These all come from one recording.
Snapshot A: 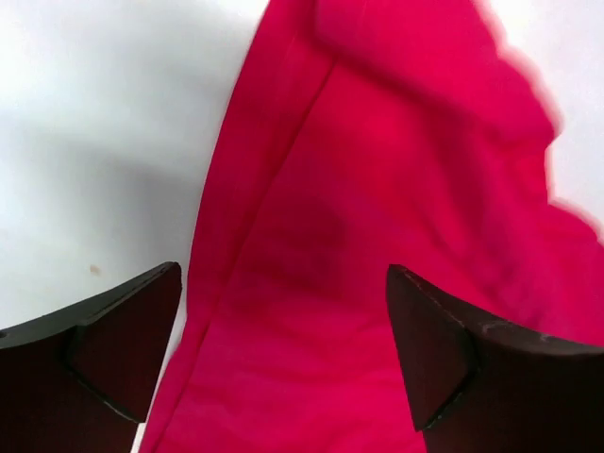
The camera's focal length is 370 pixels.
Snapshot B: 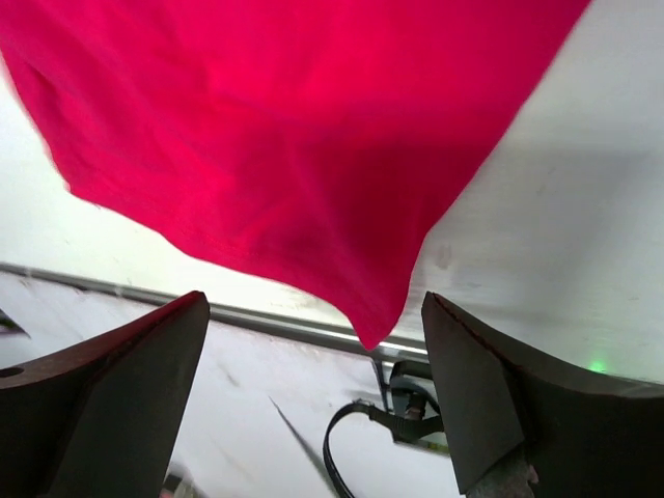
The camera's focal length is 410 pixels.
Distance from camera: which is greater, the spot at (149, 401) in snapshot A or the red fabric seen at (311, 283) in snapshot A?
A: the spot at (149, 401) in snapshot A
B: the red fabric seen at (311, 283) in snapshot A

B

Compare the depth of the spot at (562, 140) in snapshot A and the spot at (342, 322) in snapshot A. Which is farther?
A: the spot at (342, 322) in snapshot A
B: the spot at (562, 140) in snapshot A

A

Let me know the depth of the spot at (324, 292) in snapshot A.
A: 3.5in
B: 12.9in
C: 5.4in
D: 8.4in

D

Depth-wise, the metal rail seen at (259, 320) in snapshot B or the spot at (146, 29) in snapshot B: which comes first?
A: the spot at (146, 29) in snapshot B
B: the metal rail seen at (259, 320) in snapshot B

A

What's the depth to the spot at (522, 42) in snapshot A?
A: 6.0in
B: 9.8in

A

